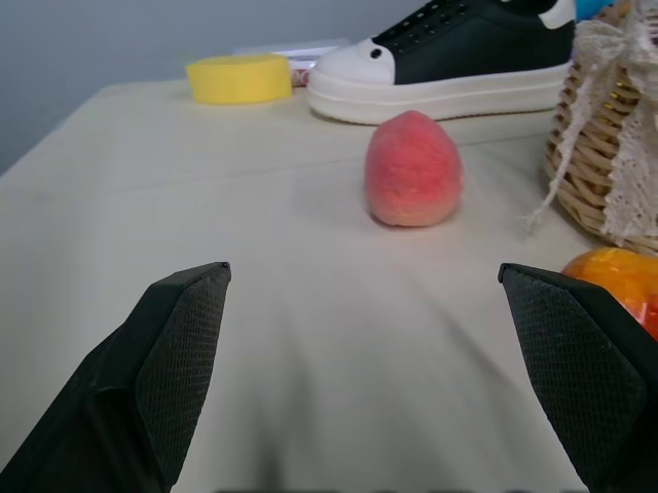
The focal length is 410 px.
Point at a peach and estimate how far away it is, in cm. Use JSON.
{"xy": [413, 169], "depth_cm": 22.4}
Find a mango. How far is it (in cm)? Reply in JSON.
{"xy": [616, 282], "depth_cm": 15.0}
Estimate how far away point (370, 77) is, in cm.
38.5
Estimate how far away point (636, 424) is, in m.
0.06
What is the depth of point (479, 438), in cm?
14.0
